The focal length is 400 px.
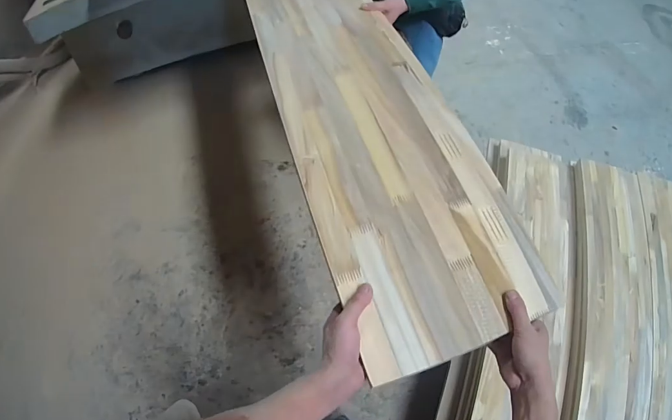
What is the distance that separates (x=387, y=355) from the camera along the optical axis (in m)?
0.472

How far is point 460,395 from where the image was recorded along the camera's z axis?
3.756 ft

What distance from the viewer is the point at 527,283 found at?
50.9 centimetres

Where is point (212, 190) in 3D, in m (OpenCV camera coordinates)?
(-0.613, -0.095, 1.891)

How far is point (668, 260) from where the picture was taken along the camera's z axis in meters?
1.131

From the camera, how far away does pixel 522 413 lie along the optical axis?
42.5 cm

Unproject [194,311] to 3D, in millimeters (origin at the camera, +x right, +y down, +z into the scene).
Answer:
(-605, 437, 1575)

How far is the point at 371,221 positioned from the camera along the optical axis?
1.872 feet

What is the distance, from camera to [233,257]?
1.722m

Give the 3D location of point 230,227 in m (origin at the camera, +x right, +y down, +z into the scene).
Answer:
(-0.486, 0.084, 1.785)

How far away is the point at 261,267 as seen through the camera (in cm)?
167.9

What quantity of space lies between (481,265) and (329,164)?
0.280m

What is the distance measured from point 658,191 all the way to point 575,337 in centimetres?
81.0

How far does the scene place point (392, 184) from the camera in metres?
0.604

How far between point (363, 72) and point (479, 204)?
350 mm

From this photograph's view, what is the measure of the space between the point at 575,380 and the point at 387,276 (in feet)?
3.038

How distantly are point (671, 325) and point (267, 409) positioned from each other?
56.67 inches
